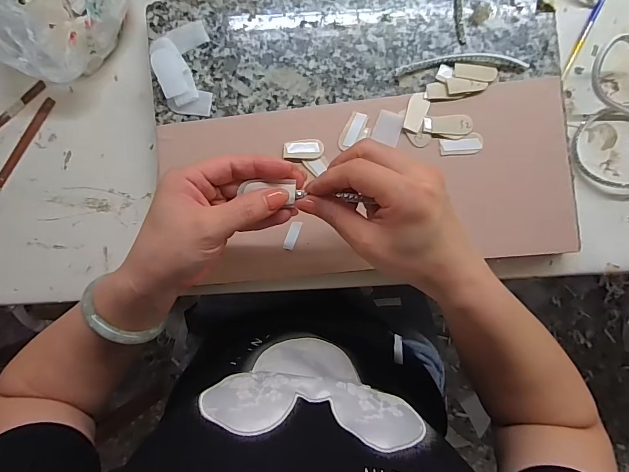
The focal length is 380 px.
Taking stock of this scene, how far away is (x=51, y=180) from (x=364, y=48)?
347mm

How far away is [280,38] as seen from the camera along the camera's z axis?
1.178ft

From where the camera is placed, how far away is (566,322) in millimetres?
1091

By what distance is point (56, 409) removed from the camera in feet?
0.977

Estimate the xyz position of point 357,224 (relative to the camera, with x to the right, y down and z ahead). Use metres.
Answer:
(0.029, -0.008, 0.258)

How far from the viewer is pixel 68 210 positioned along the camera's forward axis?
386mm

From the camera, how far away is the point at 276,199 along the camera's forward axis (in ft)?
0.885

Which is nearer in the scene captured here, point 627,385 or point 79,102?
point 79,102

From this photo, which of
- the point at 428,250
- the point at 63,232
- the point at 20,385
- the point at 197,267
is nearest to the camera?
the point at 428,250

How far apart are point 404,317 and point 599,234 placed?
213mm

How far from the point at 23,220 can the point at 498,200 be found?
0.480m

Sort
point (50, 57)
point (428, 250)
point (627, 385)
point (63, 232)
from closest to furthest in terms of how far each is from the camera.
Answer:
1. point (428, 250)
2. point (50, 57)
3. point (63, 232)
4. point (627, 385)

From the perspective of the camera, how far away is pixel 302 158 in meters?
0.354

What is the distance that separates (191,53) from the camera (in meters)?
0.359

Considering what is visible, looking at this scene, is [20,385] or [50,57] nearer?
[20,385]

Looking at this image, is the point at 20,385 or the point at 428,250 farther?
the point at 20,385

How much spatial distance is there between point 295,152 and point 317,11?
13.7cm

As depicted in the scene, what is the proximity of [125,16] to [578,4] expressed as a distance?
1.461ft

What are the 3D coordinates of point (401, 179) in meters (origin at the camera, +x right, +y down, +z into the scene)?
(0.052, -0.034, 0.232)

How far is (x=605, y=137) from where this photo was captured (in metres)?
0.377

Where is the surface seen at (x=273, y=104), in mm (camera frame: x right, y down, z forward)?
(-40, -125, 358)

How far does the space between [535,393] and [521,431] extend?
40 millimetres

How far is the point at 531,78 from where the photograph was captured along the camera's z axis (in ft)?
1.166
